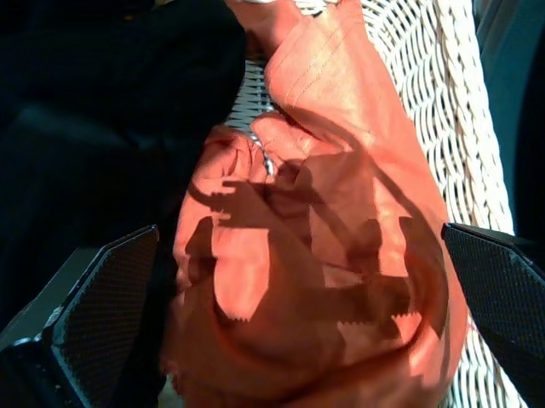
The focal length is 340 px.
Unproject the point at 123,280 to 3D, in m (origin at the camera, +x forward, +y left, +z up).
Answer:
(0.083, 0.037, -0.020)

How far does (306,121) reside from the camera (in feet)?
0.561

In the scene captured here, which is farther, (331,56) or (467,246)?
(331,56)

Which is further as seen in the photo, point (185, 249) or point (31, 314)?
point (185, 249)

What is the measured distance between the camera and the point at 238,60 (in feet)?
0.578

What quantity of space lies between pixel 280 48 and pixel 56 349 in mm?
162

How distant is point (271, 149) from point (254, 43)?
2.30 inches

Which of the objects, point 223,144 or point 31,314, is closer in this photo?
point 31,314

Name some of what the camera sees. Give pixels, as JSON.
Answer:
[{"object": "orange-red garment", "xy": [341, 213]}]

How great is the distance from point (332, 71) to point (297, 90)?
0.77 inches

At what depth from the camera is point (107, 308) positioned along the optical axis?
0.076 metres

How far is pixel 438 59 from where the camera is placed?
16.5 cm

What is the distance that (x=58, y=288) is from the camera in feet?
0.224

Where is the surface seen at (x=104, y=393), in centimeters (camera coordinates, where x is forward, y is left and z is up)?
(7.4, 3.7, -4.3)

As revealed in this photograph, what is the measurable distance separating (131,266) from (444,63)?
0.168m

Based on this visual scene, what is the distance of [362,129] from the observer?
163 mm

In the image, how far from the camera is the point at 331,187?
162 mm

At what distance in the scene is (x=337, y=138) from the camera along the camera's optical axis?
167mm
